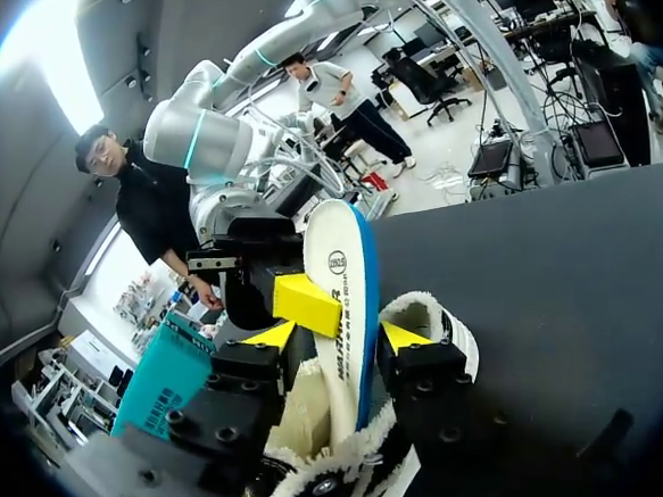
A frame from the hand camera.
Of the two, the point at (406, 225) and the point at (165, 270), the one nearest the camera is the point at (406, 225).
The range from the camera to the point at (409, 363) is 7.2 centimetres.
Relative to the camera, the point at (155, 292) sits at a depth of 333.9 centimetres.
Comparing how far the point at (518, 357) and the point at (272, 407) are from the camera, the farther is the point at (518, 357).
The point at (457, 110) lies at roughly 233.7 centimetres from the camera.
